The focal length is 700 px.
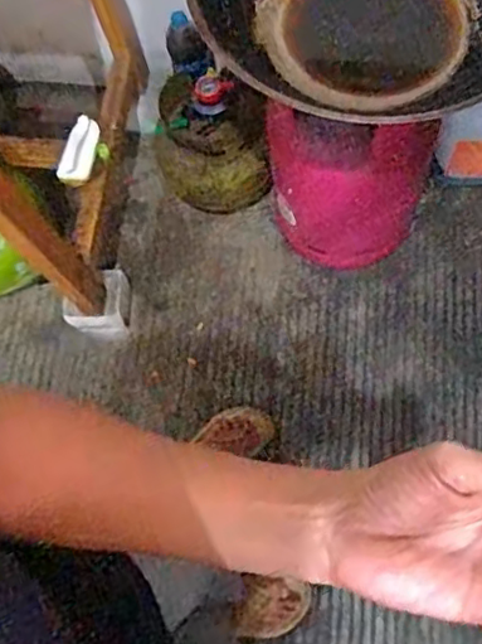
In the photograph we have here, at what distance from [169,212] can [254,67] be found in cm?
54.9

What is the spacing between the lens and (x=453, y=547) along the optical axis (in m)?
0.325

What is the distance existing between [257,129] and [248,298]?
366 mm

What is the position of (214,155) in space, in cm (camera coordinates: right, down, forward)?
(-5.1, -32.2, 133.8)

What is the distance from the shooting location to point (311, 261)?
1.449m

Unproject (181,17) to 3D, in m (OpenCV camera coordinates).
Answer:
(-0.109, -0.558, 1.250)

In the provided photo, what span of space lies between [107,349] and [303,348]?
1.337 ft

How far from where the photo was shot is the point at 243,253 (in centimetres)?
146.0

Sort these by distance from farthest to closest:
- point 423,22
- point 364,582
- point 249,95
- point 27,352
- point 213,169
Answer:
point 27,352, point 213,169, point 249,95, point 423,22, point 364,582

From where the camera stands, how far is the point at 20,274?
53.30 inches

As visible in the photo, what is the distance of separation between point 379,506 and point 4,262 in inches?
45.51

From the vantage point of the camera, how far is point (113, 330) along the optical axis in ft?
4.800

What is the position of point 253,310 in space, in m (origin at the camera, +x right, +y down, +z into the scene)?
(0.028, -0.026, 1.472)

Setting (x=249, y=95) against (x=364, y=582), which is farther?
(x=249, y=95)

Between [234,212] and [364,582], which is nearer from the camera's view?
[364,582]

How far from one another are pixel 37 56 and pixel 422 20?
80.6 cm

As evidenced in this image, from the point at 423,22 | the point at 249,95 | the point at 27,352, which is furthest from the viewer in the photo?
the point at 27,352

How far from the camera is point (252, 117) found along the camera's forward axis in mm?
1252

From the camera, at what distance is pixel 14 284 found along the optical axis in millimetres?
1382

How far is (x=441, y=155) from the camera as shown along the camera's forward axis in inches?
48.74

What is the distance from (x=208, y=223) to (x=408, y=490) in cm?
118.4

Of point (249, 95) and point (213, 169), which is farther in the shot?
point (213, 169)

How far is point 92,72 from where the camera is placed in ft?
4.819
